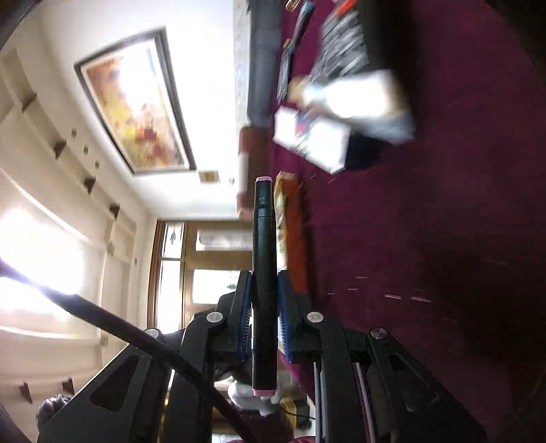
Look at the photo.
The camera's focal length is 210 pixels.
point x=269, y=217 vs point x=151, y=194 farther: point x=151, y=194
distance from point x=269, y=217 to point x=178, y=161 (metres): 2.6
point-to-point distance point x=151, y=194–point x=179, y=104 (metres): 1.7
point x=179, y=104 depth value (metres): 1.6
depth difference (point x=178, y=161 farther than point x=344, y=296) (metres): 2.2
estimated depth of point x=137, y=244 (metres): 3.1
